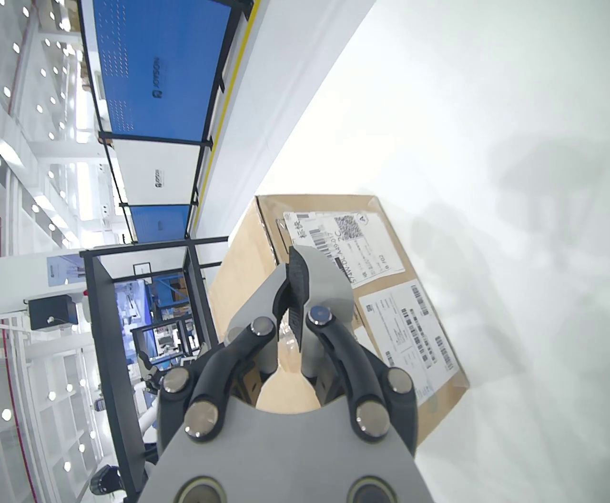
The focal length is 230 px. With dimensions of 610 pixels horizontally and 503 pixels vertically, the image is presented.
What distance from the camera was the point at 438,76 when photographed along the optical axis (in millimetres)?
207

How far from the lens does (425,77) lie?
216mm

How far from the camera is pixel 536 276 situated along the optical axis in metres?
0.175

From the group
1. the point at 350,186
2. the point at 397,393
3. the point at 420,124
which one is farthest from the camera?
the point at 350,186

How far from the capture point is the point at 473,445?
233mm

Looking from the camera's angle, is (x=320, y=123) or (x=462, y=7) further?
(x=320, y=123)

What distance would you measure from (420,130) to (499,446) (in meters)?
0.332

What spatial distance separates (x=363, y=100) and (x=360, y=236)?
0.582 feet

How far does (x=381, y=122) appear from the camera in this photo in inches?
10.45

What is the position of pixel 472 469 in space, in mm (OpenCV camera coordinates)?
(194, 251, 237)

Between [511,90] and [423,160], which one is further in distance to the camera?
[423,160]

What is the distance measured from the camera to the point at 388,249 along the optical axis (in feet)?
0.845

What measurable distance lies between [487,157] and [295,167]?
0.301 metres

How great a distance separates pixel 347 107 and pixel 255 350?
327 millimetres

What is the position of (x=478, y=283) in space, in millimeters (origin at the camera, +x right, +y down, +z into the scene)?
(168, 34, 212)

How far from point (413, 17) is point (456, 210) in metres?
0.200

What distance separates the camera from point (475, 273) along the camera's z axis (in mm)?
213

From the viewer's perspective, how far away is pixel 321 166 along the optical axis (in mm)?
366

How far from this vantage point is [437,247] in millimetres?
238

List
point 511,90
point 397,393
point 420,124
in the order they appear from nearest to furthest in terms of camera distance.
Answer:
point 397,393 → point 511,90 → point 420,124

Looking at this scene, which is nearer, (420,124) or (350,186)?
(420,124)

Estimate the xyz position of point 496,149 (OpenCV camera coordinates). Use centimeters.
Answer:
(16.4, -8.2, 18.3)

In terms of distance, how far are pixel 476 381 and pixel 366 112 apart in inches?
12.79
